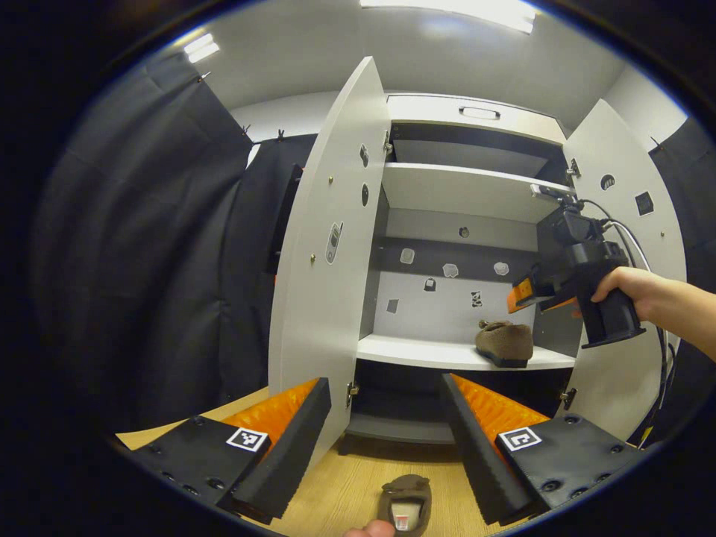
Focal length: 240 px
1. How far does the spot at pixel x=503, y=204 lie from the point of view of this shot in m? Digits only.
0.581
2. How far does the spot at pixel x=229, y=178 lie from the point of view of this shot in m? Digits only.
0.950
3. How far does the spot at pixel x=441, y=331 lie from the point of view of this shot in m? Digits only.
0.710
